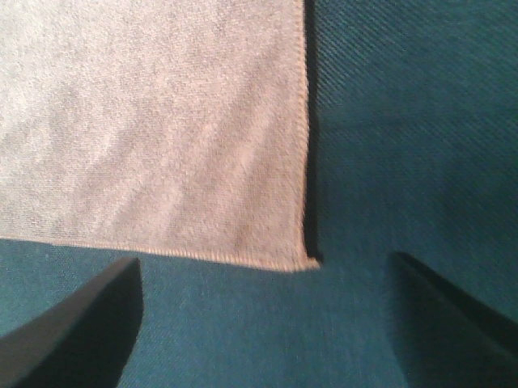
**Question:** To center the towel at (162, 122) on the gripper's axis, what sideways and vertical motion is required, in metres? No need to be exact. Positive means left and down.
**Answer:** (0.05, -0.02)

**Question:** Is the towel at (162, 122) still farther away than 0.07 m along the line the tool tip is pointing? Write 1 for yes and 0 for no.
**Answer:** 1

